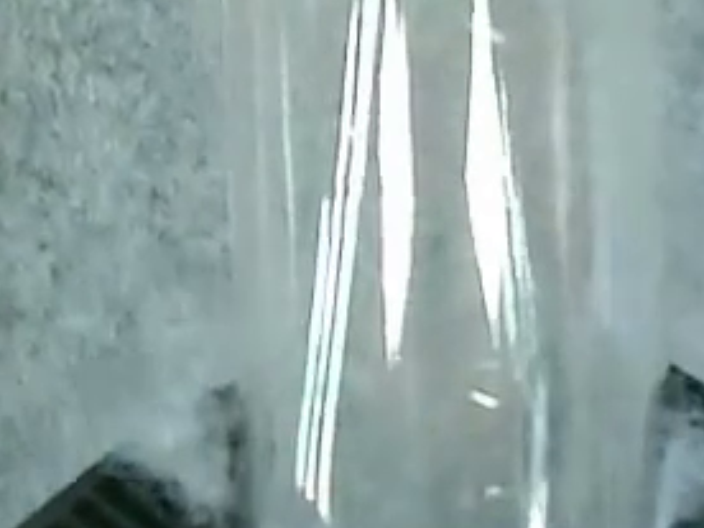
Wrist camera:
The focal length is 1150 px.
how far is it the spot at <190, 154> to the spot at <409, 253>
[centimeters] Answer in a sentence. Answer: The direct distance between the spot at <190, 154> and the spot at <409, 253> works out to 3.2cm.
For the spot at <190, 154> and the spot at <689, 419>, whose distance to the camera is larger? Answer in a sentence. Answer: Looking at the spot at <190, 154> and the spot at <689, 419>, the one further back is the spot at <190, 154>.
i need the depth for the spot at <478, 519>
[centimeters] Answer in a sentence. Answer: Relative to the camera, the spot at <478, 519> sits at a depth of 12.5cm.
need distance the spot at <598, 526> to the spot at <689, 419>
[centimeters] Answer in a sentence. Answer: The distance separating the spot at <598, 526> and the spot at <689, 419> is roughly 2.0cm.
